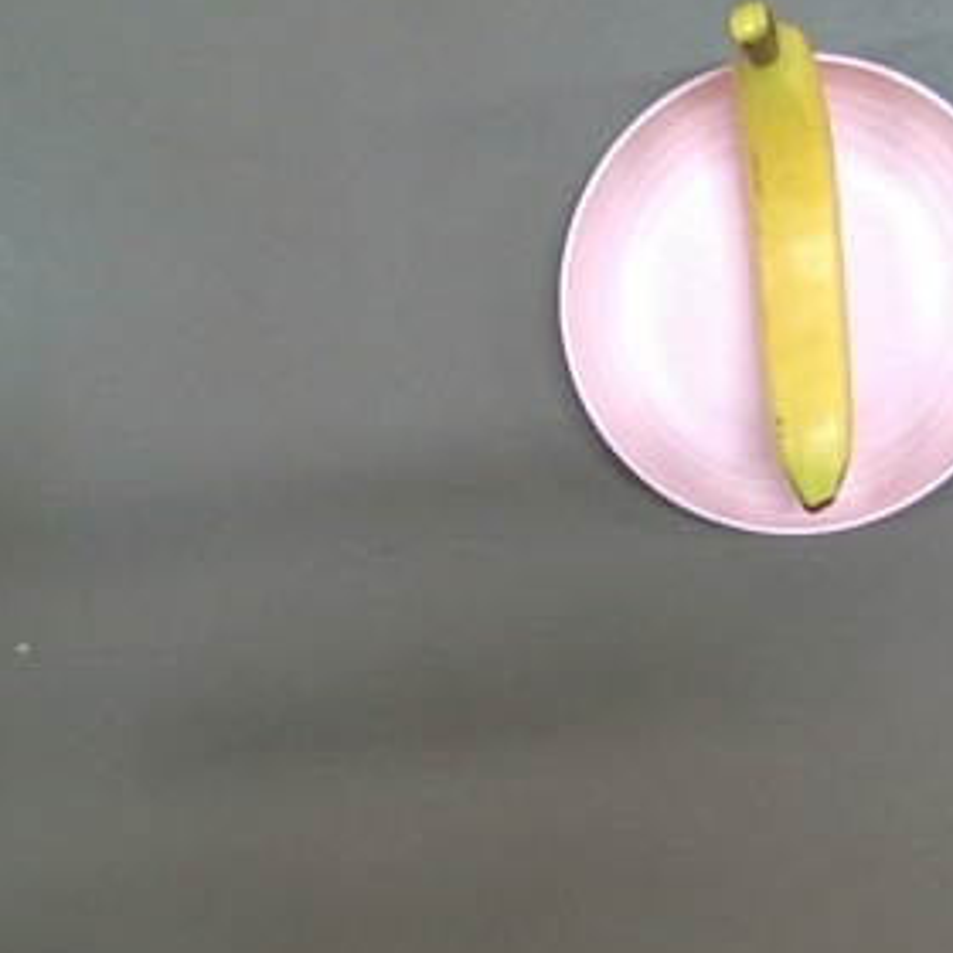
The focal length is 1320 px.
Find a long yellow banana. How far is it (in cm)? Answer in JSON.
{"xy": [770, 59], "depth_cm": 47.3}
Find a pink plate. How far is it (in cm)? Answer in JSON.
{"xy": [937, 239], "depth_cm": 54.4}
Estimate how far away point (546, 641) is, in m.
0.609
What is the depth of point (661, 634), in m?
0.604
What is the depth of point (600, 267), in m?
0.556
